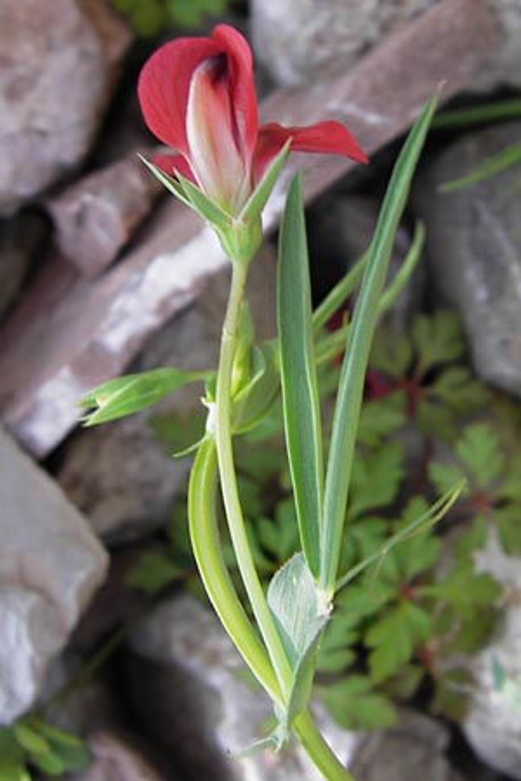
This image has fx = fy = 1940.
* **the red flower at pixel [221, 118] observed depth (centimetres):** 18
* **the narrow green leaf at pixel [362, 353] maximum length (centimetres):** 5
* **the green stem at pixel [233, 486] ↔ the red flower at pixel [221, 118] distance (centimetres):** 3
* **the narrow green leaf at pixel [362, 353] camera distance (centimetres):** 18
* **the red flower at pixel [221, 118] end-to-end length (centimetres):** 2
